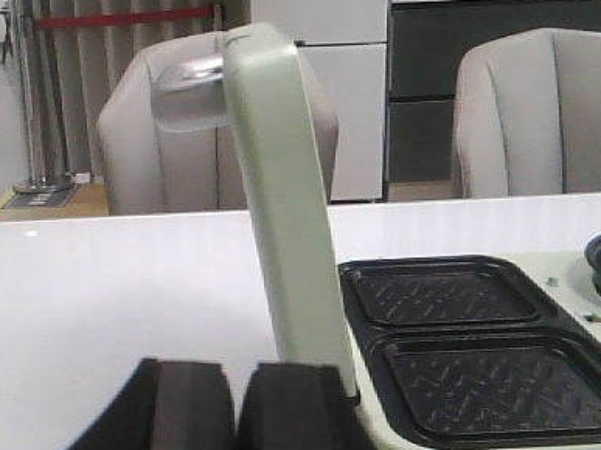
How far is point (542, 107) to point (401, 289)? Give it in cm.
98.9 cm
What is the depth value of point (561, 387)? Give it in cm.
42.7 cm
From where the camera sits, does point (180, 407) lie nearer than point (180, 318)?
Yes
